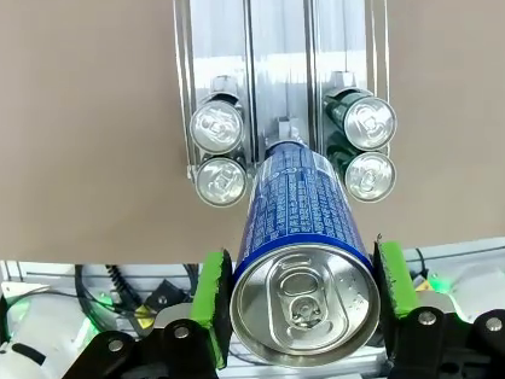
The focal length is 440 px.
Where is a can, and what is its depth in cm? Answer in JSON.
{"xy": [360, 115], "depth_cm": 40.5}
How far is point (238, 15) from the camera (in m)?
0.511
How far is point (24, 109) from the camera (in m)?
0.529
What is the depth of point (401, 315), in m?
0.114
